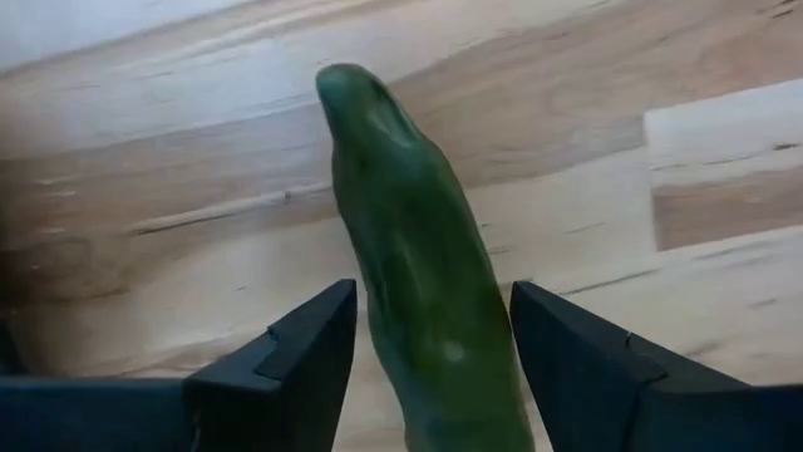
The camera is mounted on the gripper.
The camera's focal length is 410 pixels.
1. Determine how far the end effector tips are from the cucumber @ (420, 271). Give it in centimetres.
1.1 centimetres
